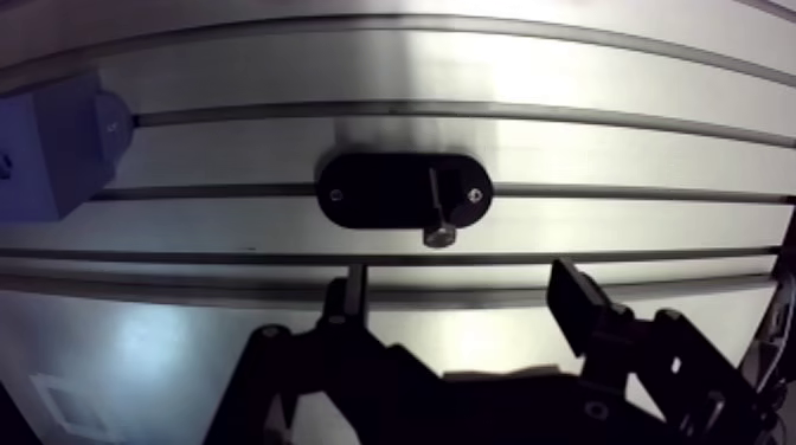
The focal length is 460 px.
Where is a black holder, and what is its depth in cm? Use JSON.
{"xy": [366, 189], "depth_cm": 26.0}
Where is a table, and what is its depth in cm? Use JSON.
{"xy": [534, 142], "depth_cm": 26.0}
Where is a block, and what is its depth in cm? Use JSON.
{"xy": [49, 148], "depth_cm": 19.6}
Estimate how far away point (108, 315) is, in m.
0.309
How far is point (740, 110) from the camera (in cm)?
24.2
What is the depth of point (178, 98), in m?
0.248
